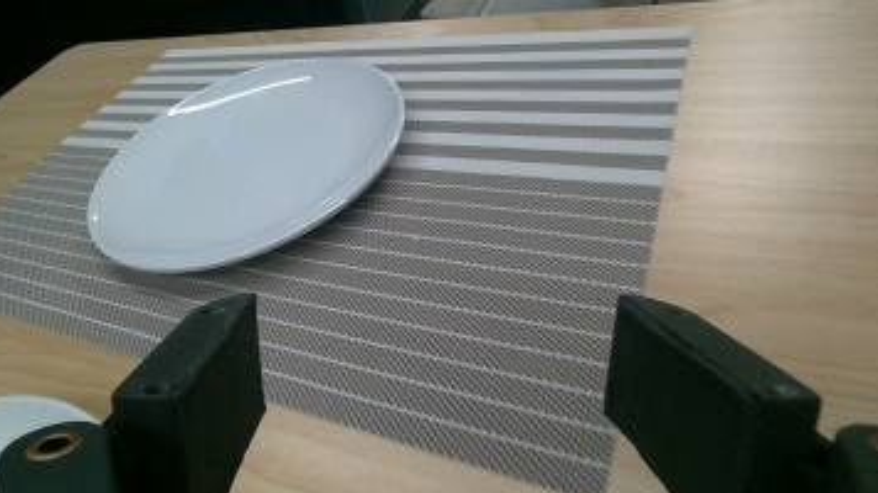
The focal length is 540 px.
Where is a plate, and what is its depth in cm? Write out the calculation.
Pixel: (237, 171)
Edge pixels: (94, 241), (398, 89)
Apparent span = √((398 - 94)² + (241 - 89)²) = 340 px
Physical span ≈ 19.7 cm
Depth = focal length × physical span / apparent span = 540 × 19.7 / 340 = 31.3 cm
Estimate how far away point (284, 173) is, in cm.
32.7
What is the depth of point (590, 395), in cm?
19.1
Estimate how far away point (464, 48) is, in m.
0.38
